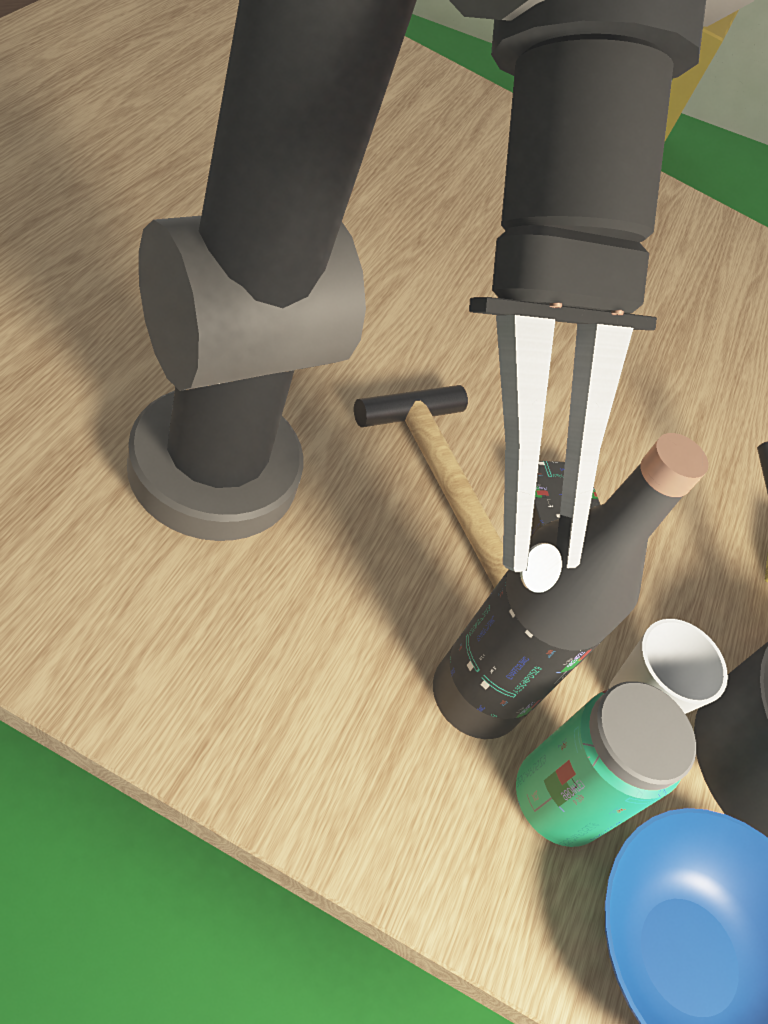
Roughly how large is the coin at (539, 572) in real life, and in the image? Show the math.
Actual span ≈ 2.2 cm
Edges: (532, 590), (551, 545)
Apparent span = √((551 − 532)² + (590 − 545)²) = 49 px
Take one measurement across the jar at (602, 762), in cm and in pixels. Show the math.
Actual span ≈ 7.2 cm
Edges: (572, 716), (636, 813)
Apparent span = √((636 − 572)² + (813 − 716)²) = 116 px
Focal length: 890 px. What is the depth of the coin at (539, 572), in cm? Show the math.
Distance = focal length × actual span ÷ apparent span = 890 × 2.2 ÷ 49 = 40.0 cm
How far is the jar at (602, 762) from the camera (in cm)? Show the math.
Distance = focal length × actual span ÷ apparent span = 890 × 7.2 ÷ 116 = 55.2 cm
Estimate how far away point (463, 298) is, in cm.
98.4
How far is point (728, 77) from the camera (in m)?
2.78
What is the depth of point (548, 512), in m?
0.79
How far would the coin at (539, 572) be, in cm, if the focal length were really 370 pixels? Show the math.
Distance = focal length × actual span ÷ apparent span = 370 × 2.2 ÷ 49 = 16.6 cm
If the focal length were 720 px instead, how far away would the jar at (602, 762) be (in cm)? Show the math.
Distance = focal length × actual span ÷ apparent span = 720 × 7.2 ÷ 116 = 44.7 cm
